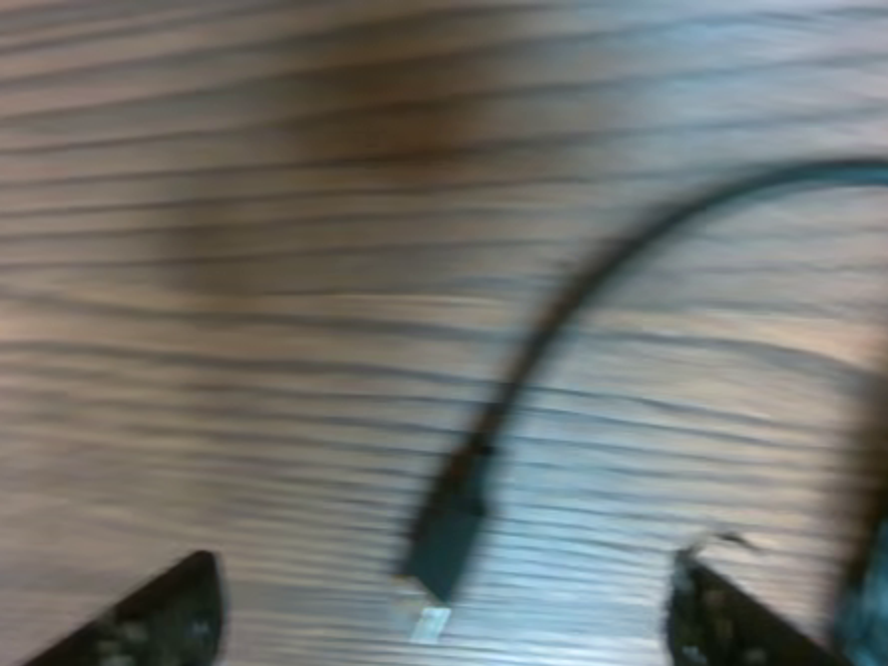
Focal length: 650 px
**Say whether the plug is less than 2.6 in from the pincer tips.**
yes

